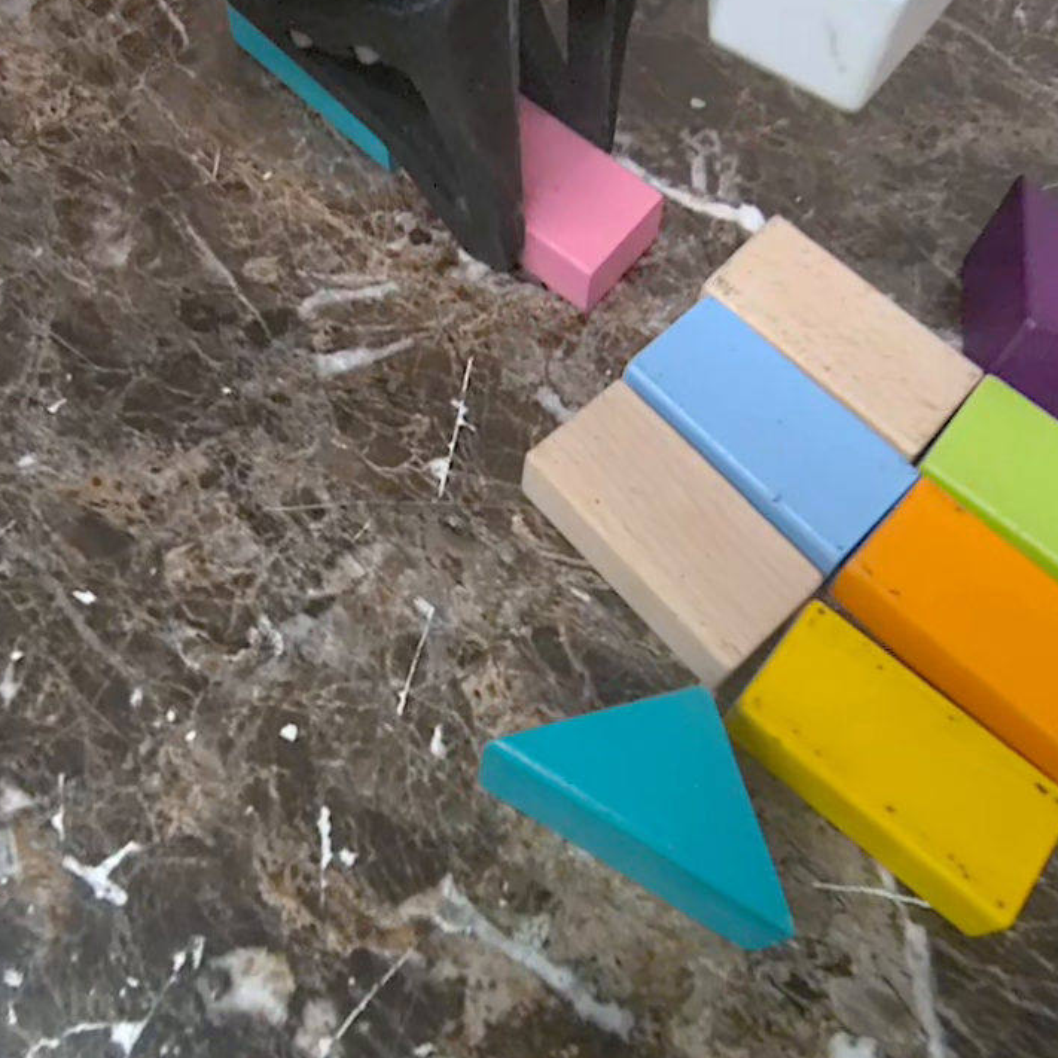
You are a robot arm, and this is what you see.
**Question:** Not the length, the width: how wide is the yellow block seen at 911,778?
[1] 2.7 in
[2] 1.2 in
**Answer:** [2]

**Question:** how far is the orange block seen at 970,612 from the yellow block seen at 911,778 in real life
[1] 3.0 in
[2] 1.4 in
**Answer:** [2]

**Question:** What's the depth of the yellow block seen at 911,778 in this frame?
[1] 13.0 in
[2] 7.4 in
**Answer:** [2]

